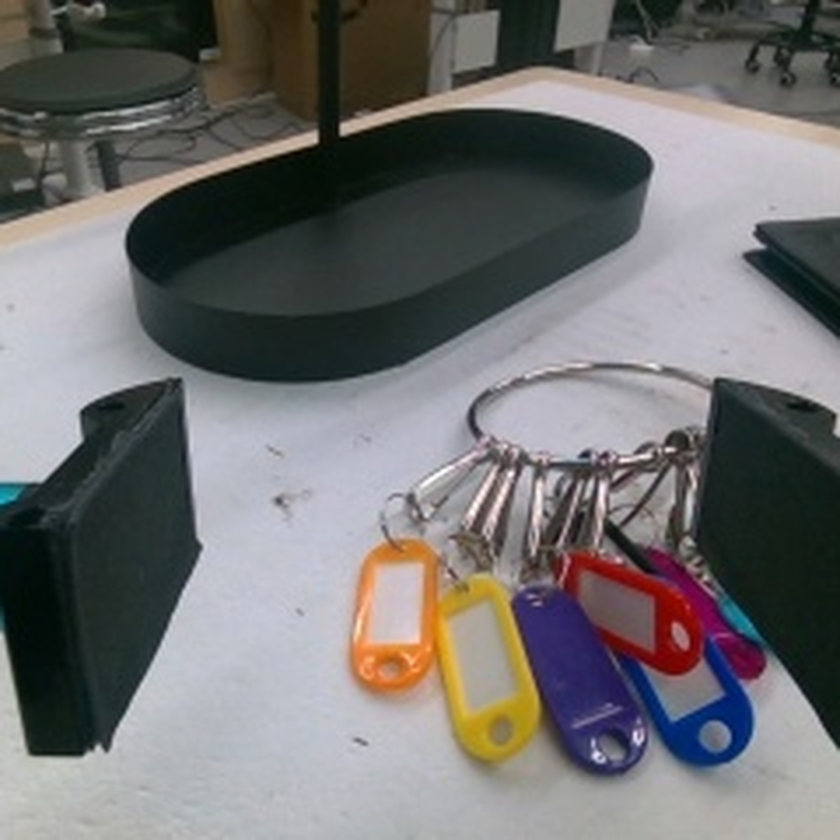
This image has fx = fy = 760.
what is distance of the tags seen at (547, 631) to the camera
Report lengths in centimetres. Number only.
19.3
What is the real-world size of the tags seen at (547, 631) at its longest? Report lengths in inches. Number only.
1.9
